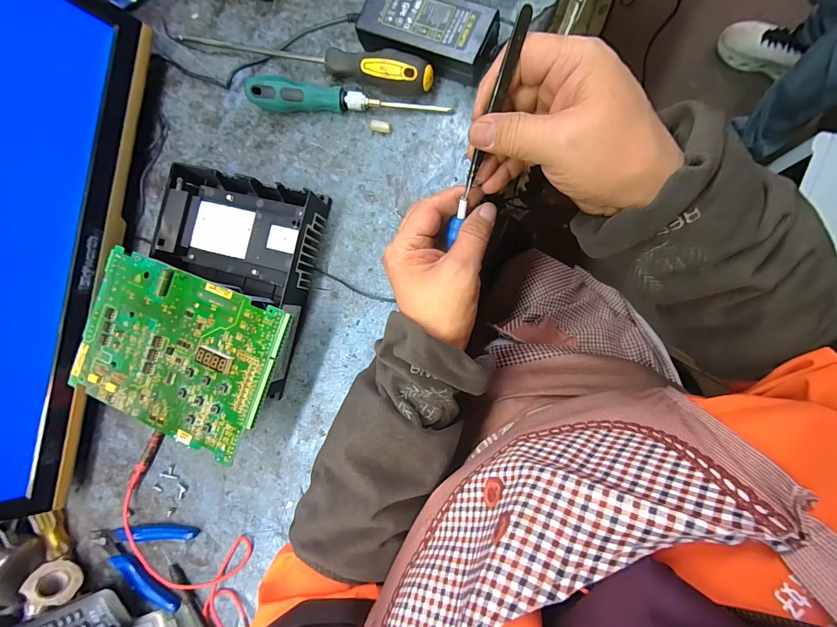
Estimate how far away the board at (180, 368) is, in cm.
32.0
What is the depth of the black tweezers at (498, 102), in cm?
23.9
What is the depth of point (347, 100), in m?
0.340
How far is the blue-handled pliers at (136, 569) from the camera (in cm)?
37.2
